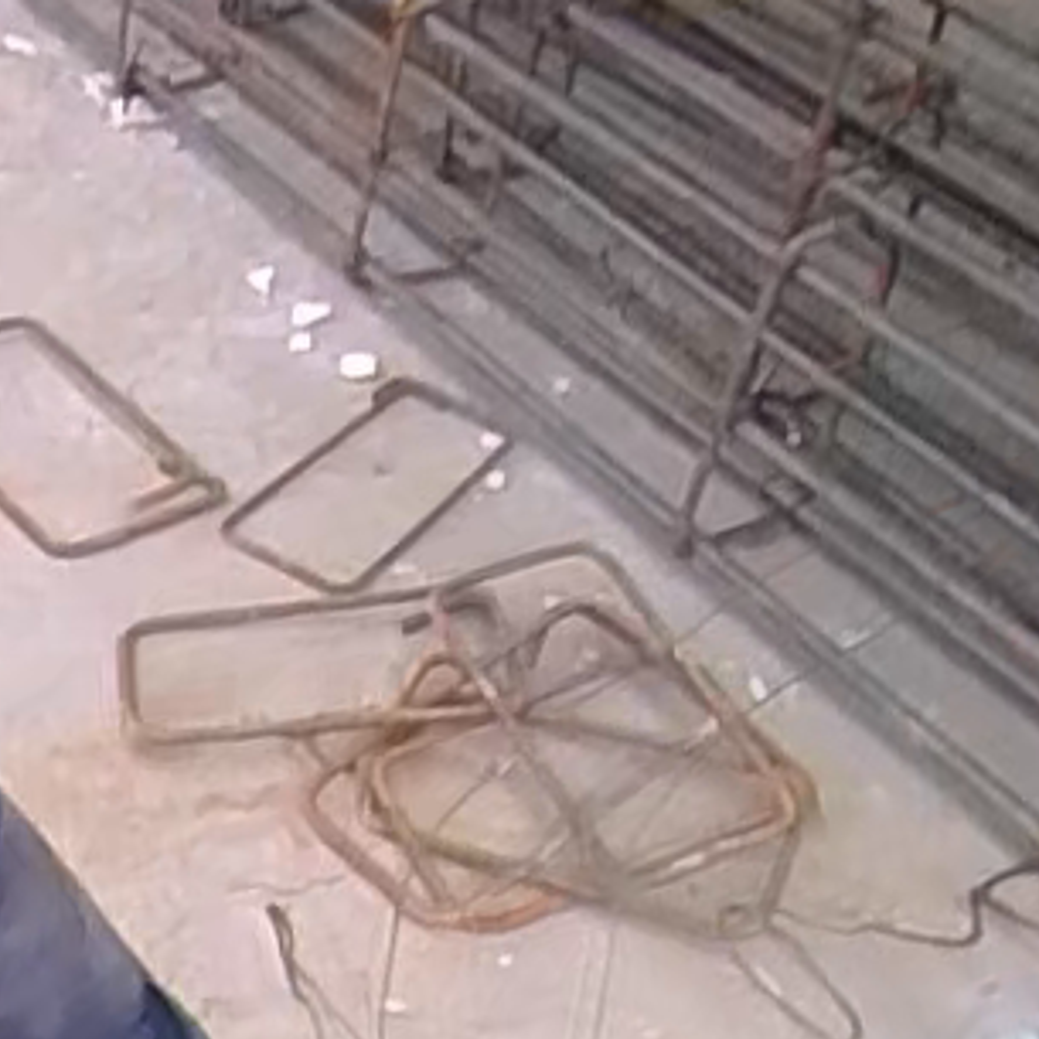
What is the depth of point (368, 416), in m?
0.855
